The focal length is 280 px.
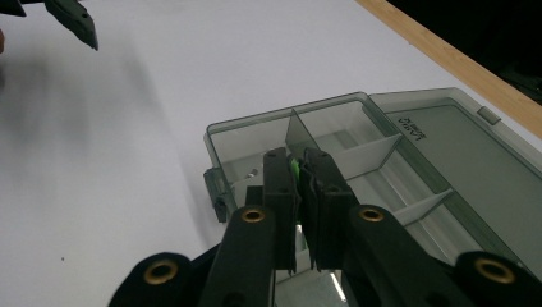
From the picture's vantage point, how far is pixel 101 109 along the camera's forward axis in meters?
0.240

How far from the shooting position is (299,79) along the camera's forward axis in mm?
294

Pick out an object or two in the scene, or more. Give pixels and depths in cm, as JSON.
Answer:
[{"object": "dividers", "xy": [357, 156], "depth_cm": 19.5}]

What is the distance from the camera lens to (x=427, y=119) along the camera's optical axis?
260 millimetres

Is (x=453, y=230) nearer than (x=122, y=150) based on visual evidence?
Yes

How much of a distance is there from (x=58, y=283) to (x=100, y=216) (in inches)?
1.63

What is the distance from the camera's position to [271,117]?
200 millimetres

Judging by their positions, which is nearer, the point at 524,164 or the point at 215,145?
the point at 215,145

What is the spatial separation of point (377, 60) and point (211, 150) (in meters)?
0.254

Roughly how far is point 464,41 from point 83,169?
1.480 meters

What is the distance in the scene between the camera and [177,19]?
34.4 centimetres

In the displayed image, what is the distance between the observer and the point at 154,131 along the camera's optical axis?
0.231 meters

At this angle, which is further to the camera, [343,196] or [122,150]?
[122,150]

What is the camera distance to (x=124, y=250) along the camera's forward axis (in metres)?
0.169

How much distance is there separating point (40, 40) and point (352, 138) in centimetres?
33.5

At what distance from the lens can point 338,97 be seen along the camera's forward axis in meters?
0.220

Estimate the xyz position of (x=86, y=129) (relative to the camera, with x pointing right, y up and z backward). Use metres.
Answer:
(-0.150, 0.019, -0.224)

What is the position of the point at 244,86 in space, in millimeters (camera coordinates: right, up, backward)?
(-26, 67, -278)
